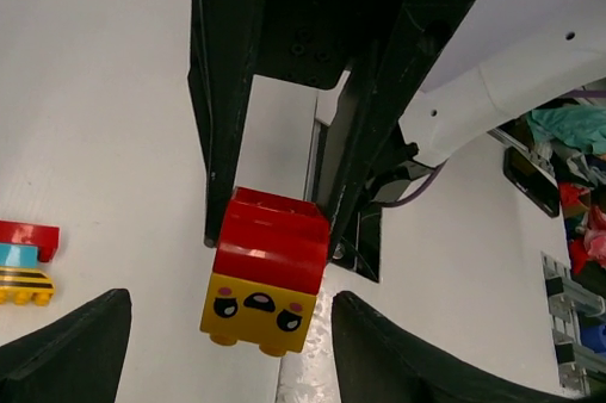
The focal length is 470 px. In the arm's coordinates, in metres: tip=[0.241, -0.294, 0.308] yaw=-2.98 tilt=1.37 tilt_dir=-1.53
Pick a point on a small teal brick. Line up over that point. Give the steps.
Small teal brick: pixel (6, 254)
Going straight down, the gripper lands at: (227, 300)
Error right in the picture ≈ -0.068 m
Error up in the picture ≈ 0.102 m
Picture right, in the arm's axes = (cos(yaw), sin(yaw)) = (cos(-2.98), sin(-2.98)) = (-0.987, -0.161)
Picture up, in the arm's axes = (-sin(yaw), cos(yaw)) = (0.161, -0.987)
Move = error right × picture right + error up × picture up = -0.068 × (-0.987, -0.161) + 0.102 × (0.161, -0.987) = (0.084, -0.090) m
New position = tip + move = (0.241, -0.294) + (0.084, -0.090) = (0.325, -0.384) m
Length of the move = √(0.084² + (-0.090)²) = 0.123 m
Already lined up (within 0.02 m)? 0.123 ≥ 0.02, so no
